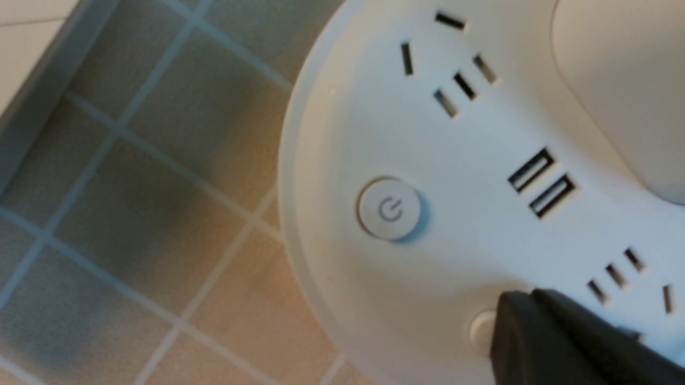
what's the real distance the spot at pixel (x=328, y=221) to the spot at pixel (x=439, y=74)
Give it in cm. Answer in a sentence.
That's roughly 4.6 cm.
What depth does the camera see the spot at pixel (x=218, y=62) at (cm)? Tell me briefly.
About 14.6 cm from the camera.
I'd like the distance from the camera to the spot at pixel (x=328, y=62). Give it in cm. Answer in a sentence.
Its depth is about 12.1 cm.
